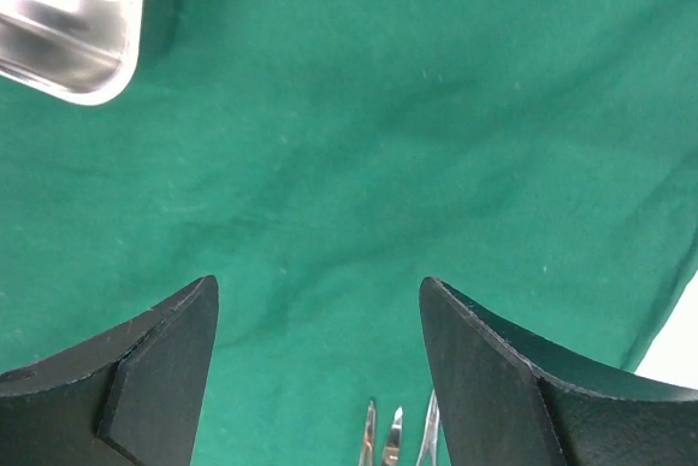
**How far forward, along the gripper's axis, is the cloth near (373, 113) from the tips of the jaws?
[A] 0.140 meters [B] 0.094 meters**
B

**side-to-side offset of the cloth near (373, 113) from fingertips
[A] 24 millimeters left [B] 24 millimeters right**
B

